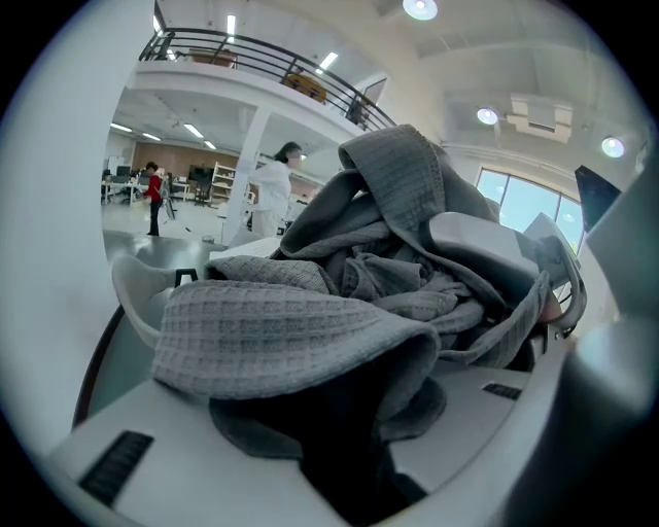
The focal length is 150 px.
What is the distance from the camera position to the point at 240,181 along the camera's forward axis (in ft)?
7.038

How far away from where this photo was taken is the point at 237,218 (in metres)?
2.397

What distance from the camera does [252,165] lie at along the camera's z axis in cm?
212.2

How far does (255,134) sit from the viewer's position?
190.2 cm

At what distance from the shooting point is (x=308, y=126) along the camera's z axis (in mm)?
2150

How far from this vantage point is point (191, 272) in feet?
2.509

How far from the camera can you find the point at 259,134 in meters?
1.930
